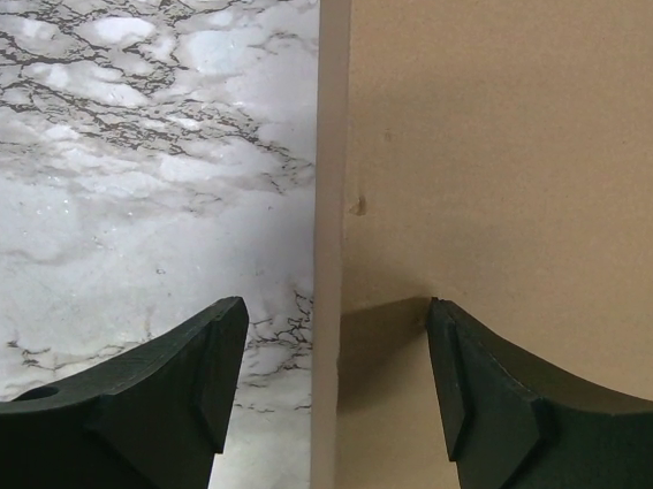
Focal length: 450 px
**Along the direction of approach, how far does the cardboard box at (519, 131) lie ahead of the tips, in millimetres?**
About 42 mm, forward only.

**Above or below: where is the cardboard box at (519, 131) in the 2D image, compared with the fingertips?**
In the 2D image, the cardboard box at (519, 131) is above the fingertips.

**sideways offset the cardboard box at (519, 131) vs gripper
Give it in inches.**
2.4 in right, roughly.

